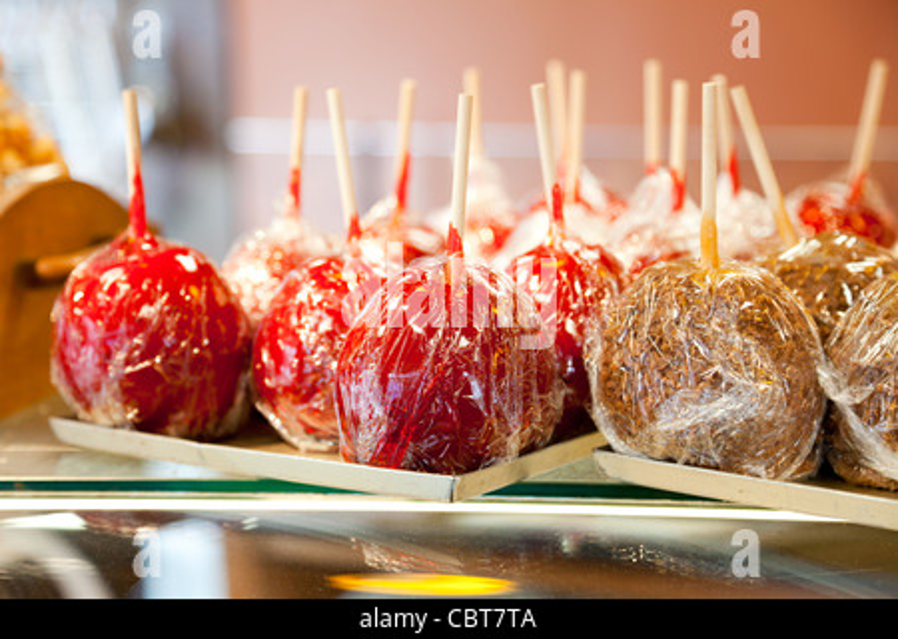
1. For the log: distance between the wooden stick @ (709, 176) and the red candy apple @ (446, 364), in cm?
12.2 cm
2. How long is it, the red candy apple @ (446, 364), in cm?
14.1 cm
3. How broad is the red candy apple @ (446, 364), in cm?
8.1 cm
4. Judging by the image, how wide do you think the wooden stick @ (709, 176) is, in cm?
0.5 cm
